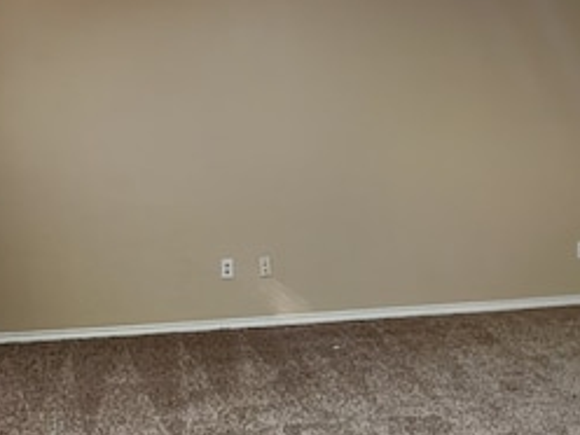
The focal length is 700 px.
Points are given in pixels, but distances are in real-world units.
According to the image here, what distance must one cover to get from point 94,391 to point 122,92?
64.3 inches

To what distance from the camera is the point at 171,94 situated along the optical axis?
4015mm

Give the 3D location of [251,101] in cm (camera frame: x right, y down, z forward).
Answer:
(-23, -70, 412)

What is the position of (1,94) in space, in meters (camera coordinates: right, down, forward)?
(-1.59, -0.69, 3.83)

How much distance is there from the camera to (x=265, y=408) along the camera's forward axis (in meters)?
3.15

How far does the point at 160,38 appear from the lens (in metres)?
3.95

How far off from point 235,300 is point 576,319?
6.88 feet

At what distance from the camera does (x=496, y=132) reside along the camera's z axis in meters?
4.49

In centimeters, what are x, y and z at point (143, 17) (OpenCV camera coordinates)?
(-84, -115, 392)

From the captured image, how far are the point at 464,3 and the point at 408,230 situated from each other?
4.90 feet

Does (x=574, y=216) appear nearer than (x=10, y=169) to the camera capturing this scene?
No

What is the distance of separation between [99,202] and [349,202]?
58.5 inches

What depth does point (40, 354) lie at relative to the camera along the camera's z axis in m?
3.82

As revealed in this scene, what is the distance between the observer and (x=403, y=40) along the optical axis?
168 inches

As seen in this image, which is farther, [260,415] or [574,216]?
[574,216]

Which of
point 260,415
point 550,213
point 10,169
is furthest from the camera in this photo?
point 550,213

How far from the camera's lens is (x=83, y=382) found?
136 inches

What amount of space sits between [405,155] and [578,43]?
4.69 ft

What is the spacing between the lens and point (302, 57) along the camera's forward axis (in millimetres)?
4152

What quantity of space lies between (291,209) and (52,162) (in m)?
1.40

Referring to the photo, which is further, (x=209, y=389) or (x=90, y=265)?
(x=90, y=265)

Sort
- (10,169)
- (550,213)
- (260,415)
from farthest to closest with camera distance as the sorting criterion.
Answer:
1. (550,213)
2. (10,169)
3. (260,415)

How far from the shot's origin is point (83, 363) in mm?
3683
